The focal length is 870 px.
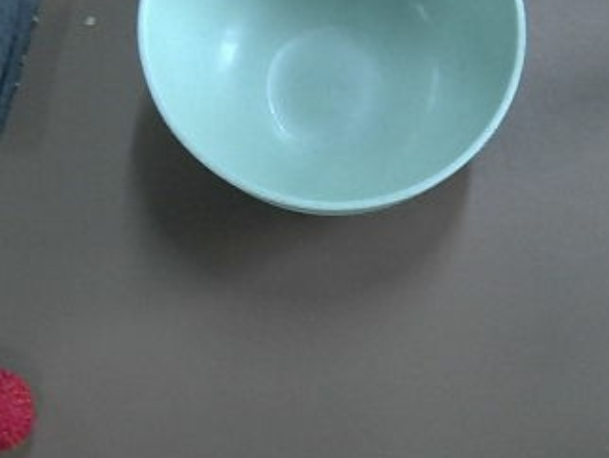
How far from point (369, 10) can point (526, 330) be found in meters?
0.143

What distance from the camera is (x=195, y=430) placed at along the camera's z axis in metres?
0.332

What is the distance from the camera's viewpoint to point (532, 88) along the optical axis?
0.362m

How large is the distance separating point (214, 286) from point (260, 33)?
0.103 m

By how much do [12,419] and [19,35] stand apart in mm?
157

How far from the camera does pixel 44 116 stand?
0.367 metres

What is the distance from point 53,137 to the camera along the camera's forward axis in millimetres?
365

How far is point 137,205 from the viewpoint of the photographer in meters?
0.356

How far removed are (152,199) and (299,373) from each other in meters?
0.092

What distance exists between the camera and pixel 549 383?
13.03 inches

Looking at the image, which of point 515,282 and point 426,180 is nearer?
point 426,180

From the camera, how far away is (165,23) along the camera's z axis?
322 mm

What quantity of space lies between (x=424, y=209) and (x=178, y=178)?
0.327 ft

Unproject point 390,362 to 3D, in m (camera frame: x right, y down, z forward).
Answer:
(0.033, 0.052, 0.336)

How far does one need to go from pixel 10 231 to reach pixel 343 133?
0.137m

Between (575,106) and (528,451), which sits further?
(575,106)

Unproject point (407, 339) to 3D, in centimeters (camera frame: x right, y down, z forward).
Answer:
(4.0, 4.3, 33.8)

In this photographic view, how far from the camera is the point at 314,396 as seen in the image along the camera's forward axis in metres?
0.334

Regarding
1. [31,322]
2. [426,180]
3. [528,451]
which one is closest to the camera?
[426,180]

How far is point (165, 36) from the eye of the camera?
322 mm

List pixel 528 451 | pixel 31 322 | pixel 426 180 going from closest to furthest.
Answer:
pixel 426 180 < pixel 528 451 < pixel 31 322

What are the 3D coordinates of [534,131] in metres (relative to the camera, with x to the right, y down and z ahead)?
(0.094, -0.040, 0.357)
